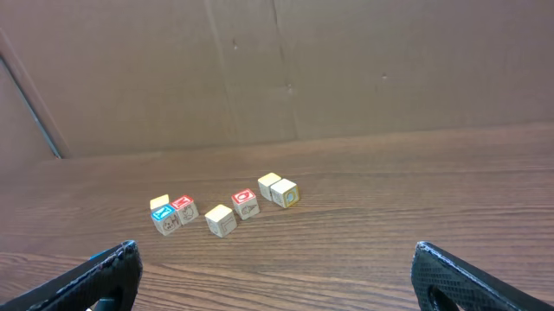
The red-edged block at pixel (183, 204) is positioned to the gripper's left.
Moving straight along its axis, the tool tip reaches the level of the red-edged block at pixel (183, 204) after 29.6 cm.
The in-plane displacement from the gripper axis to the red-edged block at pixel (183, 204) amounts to 14.5 cm left and 18.4 cm down.
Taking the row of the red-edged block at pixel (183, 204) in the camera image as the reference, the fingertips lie below it.
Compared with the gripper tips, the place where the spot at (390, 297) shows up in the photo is lower.
